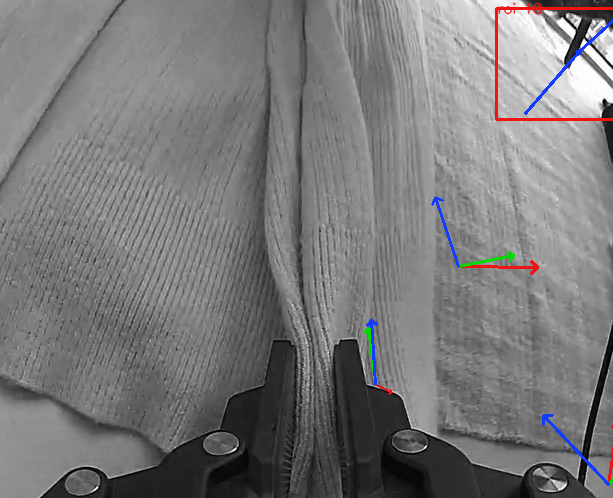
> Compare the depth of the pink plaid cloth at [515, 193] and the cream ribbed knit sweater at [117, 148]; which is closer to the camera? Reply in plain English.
The cream ribbed knit sweater is nearer.
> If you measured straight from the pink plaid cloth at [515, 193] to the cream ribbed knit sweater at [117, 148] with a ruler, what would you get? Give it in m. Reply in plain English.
I get 0.239 metres.
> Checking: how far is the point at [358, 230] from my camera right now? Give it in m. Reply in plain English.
0.148 metres or so.
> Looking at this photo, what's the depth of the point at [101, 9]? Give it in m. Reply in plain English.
Roughly 0.156 metres.
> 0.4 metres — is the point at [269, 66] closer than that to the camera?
Yes.
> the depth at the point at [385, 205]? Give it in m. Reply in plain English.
Around 0.187 metres.
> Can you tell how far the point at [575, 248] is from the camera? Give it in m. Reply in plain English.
Roughly 0.285 metres from the viewpoint.
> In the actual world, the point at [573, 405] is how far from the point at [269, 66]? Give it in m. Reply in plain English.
0.238 metres
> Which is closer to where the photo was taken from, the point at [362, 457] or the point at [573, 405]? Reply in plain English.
the point at [362, 457]
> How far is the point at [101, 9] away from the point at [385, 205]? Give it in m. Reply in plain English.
Roughly 0.147 metres.
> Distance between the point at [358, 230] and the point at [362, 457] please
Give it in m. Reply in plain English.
I'd say 0.087 metres.
